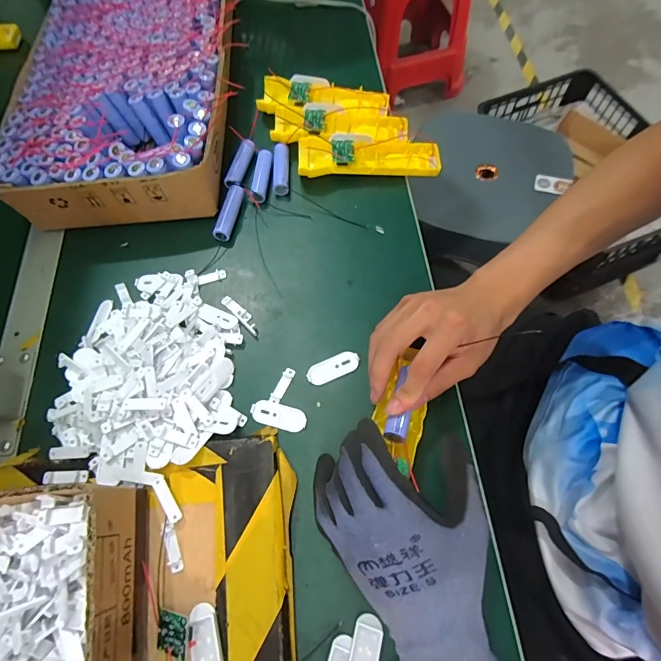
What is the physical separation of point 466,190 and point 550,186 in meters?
0.165

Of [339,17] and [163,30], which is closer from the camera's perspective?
[163,30]

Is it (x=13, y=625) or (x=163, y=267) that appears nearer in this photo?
(x=13, y=625)

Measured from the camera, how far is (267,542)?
30.4 centimetres

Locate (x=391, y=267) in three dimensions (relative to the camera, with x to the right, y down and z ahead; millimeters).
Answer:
(64, -67, 421)

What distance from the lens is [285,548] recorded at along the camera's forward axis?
1.021 ft

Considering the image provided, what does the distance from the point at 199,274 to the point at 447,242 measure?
517 mm

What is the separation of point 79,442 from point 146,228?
0.240m

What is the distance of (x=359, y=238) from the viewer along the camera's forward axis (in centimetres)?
44.0

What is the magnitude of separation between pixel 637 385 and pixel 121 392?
457 millimetres

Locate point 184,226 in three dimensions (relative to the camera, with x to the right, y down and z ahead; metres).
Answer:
(-0.166, -0.118, 0.455)

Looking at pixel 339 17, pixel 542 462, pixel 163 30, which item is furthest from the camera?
pixel 339 17

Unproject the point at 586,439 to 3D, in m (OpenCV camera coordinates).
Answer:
(0.258, 0.110, 0.403)

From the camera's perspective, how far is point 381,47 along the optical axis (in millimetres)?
1445

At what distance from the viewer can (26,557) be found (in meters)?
0.258

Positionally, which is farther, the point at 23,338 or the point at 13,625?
the point at 23,338

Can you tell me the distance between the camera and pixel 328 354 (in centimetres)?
38.0

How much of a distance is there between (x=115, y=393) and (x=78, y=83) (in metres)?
0.368

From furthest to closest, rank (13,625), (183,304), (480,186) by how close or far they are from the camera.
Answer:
(480,186) → (183,304) → (13,625)

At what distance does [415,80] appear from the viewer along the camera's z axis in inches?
60.68

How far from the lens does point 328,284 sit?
41.5 cm

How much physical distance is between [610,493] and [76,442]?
1.611 ft

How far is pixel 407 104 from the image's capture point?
160.6 centimetres
